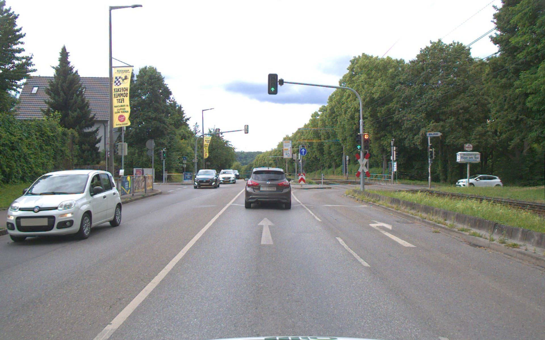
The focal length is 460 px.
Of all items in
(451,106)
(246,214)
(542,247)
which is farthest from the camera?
(451,106)

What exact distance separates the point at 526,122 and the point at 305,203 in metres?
19.2

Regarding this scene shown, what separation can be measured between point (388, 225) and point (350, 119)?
5080cm

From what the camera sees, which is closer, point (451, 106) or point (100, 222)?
point (100, 222)

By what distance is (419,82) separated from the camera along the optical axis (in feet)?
158

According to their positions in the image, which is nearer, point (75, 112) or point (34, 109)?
point (75, 112)

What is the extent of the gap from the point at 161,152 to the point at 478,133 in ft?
101

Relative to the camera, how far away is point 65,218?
32.6 feet

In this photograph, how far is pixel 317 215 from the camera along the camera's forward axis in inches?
579

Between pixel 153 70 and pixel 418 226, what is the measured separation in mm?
43794

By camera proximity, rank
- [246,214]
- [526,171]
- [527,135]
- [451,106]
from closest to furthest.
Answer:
[246,214], [527,135], [451,106], [526,171]

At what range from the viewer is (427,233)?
11.1 metres

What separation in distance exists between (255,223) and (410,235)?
4095 mm

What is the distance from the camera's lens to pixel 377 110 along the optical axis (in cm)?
5084

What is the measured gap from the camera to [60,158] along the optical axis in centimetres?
2505

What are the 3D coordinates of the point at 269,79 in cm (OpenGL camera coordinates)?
(-38, 447, -2439)

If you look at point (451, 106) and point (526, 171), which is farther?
point (526, 171)

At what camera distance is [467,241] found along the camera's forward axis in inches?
397

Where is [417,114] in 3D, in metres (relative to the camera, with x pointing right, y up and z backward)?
(14.48, 5.20, -47.13)

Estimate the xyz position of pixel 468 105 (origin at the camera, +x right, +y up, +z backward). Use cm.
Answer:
(1860, 569, -4453)

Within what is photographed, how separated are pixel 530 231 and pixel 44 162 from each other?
69.6 feet

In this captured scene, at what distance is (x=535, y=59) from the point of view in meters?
29.7

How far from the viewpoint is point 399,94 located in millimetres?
48949
